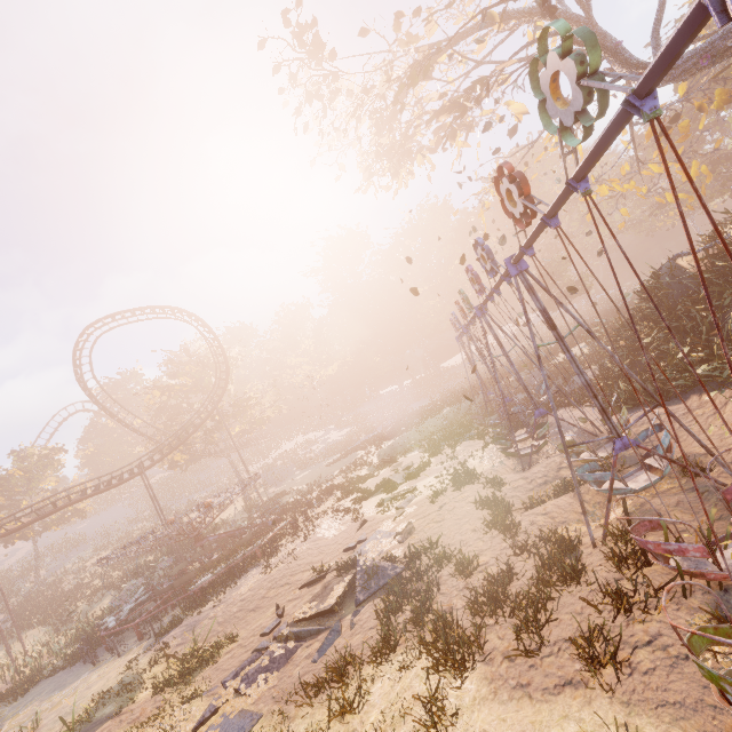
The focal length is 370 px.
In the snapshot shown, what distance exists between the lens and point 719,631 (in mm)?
4020

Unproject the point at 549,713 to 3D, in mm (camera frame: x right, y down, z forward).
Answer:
(2500, 4727, 4984)

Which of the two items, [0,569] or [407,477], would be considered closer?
[407,477]

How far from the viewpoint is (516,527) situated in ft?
31.9

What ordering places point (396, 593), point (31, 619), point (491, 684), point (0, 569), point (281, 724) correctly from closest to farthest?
point (491, 684), point (281, 724), point (396, 593), point (31, 619), point (0, 569)

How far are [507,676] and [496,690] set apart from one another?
271 mm

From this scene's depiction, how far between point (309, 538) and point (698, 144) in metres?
54.6

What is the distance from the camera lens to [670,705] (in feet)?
14.2

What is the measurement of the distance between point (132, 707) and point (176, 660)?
4.92 ft

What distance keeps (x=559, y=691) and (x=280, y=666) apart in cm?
717

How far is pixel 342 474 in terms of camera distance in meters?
32.2

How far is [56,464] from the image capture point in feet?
143

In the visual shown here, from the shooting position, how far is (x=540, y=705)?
203 inches

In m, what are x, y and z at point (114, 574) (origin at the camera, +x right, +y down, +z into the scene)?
(-25.83, 21.48, 37.66)

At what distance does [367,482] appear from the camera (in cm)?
2655

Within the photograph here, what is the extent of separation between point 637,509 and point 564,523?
5.74 ft

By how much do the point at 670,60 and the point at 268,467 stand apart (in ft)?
194

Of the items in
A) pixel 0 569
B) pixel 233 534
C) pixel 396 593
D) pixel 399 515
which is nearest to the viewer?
pixel 396 593

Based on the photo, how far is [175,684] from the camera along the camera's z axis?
11289mm

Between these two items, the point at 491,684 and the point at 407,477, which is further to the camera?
the point at 407,477

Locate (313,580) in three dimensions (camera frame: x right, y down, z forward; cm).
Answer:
(-192, 791, 1350)

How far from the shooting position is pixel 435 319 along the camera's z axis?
73750 mm

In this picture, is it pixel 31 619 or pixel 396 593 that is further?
pixel 31 619
